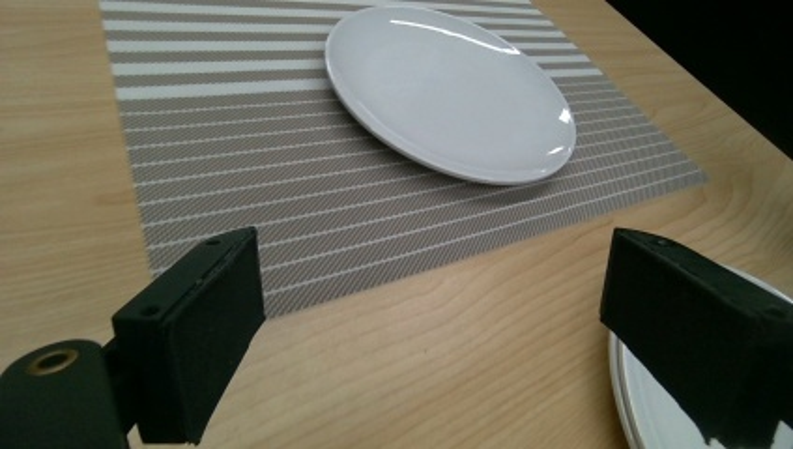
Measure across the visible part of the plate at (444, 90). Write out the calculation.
Physical size ≈ 19.6 cm
Opposite edges: (329, 34), (569, 154)
Apparent size = √((569 - 329)² + (154 - 34)²) = 268 px
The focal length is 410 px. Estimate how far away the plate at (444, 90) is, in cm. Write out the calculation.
Depth = focal length × physical size / apparent size = 410 × 19.6 / 268 = 30.0 cm
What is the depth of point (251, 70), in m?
0.274
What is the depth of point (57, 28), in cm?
24.3
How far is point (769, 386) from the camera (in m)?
0.061
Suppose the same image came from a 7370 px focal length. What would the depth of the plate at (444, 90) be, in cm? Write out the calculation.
Depth = focal length × physical size / apparent size = 7370 × 19.6 / 268 = 539.0 cm
